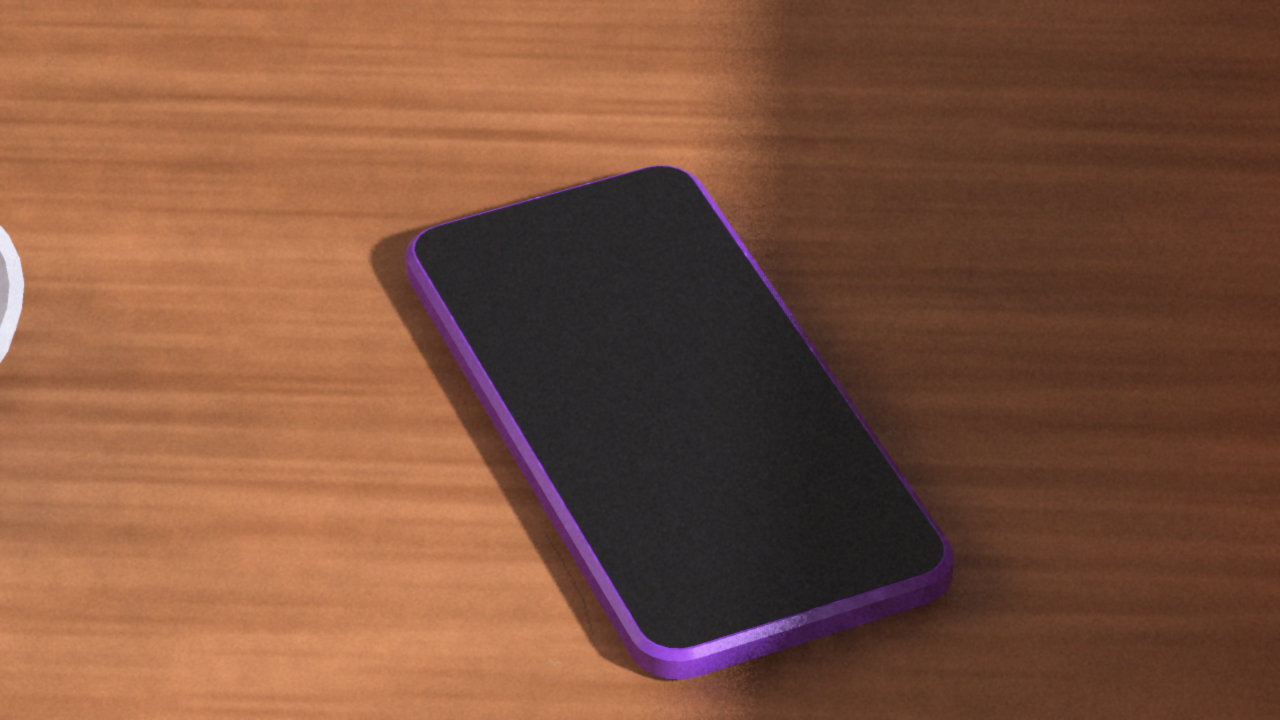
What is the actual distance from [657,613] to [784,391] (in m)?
0.069

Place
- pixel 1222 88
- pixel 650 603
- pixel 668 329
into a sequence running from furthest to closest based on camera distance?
pixel 1222 88, pixel 668 329, pixel 650 603

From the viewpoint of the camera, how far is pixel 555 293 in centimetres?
89.4

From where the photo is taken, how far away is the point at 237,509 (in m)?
0.857

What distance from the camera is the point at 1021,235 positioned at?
919 mm

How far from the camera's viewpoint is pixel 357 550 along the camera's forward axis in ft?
2.783

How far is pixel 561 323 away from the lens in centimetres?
88.6

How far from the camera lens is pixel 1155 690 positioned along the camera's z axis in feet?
2.681

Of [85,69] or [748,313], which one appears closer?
[748,313]

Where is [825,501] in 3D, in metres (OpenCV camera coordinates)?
(0.037, 0.028, 0.845)

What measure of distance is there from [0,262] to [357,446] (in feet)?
0.281

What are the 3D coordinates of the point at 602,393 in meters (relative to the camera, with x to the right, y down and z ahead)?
(-0.008, 0.007, 0.870)

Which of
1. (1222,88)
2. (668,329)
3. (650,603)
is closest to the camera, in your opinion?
(650,603)

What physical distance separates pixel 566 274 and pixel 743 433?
62 millimetres

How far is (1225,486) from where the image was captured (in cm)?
85.9

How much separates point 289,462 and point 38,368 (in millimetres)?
62

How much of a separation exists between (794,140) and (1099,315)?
8.7 cm

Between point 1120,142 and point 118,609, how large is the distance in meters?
0.255

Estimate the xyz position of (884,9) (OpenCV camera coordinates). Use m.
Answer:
(0.057, -0.081, 0.980)

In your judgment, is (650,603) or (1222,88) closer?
(650,603)

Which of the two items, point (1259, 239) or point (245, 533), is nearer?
point (245, 533)

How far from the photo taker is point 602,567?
832 mm

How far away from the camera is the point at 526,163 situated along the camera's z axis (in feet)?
3.081
